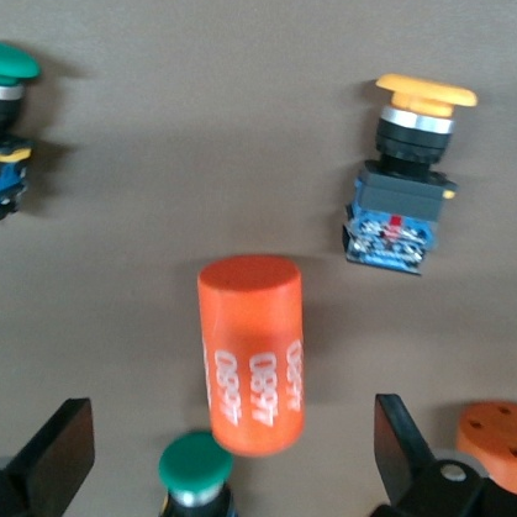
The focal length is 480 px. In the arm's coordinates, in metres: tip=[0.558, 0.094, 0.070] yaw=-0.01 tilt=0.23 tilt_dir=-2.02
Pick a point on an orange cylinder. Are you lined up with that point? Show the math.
Orange cylinder: pixel (251, 294)
Spot straight below the gripper: (251, 346)
Offset right in the picture ≈ 0.001 m
Offset up in the picture ≈ 0.024 m
Picture right, in the arm's axes = (cos(yaw), sin(yaw)) = (cos(-0.01), sin(-0.01)) = (1.000, -0.010)
Picture up, in the arm's axes = (-sin(yaw), cos(yaw)) = (0.010, 1.000)
Move = offset right · picture right + offset up · picture up = 0.001 · (1.000, -0.010) + 0.024 · (0.010, 1.000) = (0.001, 0.024) m
Target = tip + move = (0.558, 0.094) + (0.001, 0.024) = (0.559, 0.118) m
Distance to move = √(0.001² + 0.024²) = 0.024 m
Lined up (within 0.02 m)? 0.024 ≥ 0.02, so no
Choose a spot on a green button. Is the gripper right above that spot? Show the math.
Green button: pixel (193, 467)
Spot straight below the gripper: (251, 346)
Offset right in the picture ≈ -0.035 m
Offset up in the picture ≈ -0.082 m
Picture right, in the arm's axes = (cos(yaw), sin(yaw)) = (cos(-0.01), sin(-0.01)) = (1.000, -0.010)
Picture up, in the arm's axes = (-sin(yaw), cos(yaw)) = (0.010, 1.000)
Move = offset right · picture right + offset up · picture up = -0.035 · (1.000, -0.010) + (-0.082) · (0.010, 1.000) = (-0.036, -0.082) m
Target = tip + move = (0.558, 0.094) + (-0.036, -0.082) = (0.522, 0.012) m
Distance to move = √((-0.036)² + (-0.082)²) = 0.090 m
Lined up (within 0.02 m)? 0.090 ≥ 0.02, so no
